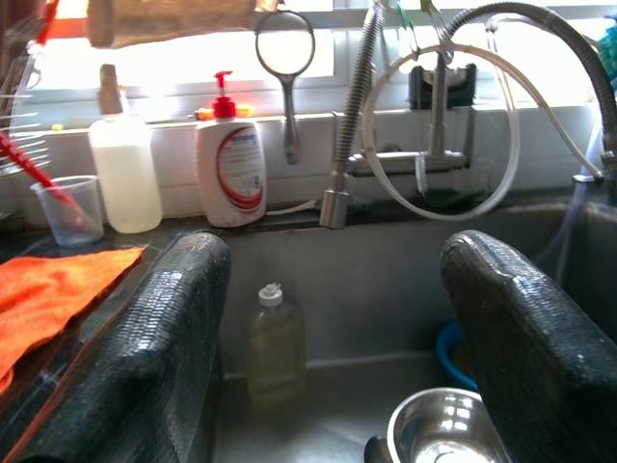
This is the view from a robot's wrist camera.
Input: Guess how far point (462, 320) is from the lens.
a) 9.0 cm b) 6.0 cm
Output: a) 9.0 cm
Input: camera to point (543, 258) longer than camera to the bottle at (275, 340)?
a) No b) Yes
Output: b) Yes
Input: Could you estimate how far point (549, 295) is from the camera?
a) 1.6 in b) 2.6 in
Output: b) 2.6 in
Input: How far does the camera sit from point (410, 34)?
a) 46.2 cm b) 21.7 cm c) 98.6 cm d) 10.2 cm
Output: a) 46.2 cm
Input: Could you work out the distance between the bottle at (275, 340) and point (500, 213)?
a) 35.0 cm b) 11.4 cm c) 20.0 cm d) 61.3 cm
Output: a) 35.0 cm
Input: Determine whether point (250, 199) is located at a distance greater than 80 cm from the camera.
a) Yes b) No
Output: b) No
